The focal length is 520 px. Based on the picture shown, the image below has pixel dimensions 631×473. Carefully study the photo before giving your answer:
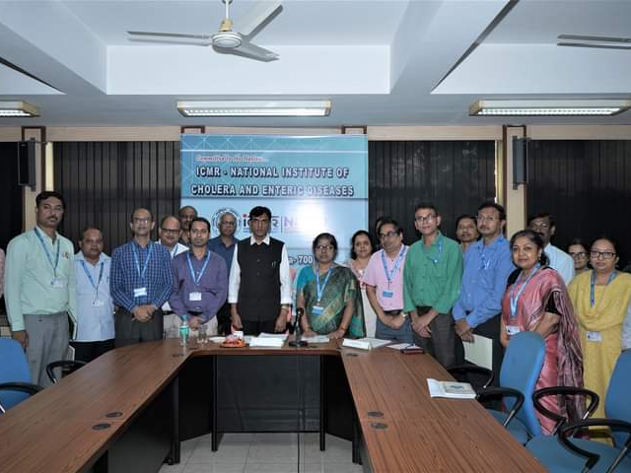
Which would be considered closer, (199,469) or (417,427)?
(417,427)

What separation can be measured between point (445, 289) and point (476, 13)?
2.00 m

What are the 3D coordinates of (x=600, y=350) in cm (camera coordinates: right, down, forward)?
(195, 78, 356)

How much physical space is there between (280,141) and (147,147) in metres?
1.71

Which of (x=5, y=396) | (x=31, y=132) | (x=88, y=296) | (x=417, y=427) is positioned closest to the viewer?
(x=417, y=427)

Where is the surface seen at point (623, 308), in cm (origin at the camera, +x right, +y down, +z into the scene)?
(204, 48, 346)

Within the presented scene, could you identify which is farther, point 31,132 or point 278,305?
point 31,132

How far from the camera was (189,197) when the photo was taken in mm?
5758

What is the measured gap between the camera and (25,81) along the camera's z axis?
483 cm

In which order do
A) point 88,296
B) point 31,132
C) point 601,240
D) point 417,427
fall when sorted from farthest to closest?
point 31,132 → point 88,296 → point 601,240 → point 417,427

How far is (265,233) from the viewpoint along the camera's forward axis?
4470 mm

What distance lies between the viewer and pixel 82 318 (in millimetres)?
4216

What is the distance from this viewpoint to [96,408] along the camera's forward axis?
2369 millimetres

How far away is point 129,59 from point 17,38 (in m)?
1.37

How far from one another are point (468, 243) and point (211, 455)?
2.82 m

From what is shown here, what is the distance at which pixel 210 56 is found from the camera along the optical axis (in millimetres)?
4791

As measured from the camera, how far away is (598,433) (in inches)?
131

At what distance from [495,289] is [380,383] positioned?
5.22 ft

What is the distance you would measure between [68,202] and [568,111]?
18.7ft

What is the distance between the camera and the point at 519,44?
4761mm

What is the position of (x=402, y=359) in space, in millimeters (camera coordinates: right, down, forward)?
(565, 795, 3372)

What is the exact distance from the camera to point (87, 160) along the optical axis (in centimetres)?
628
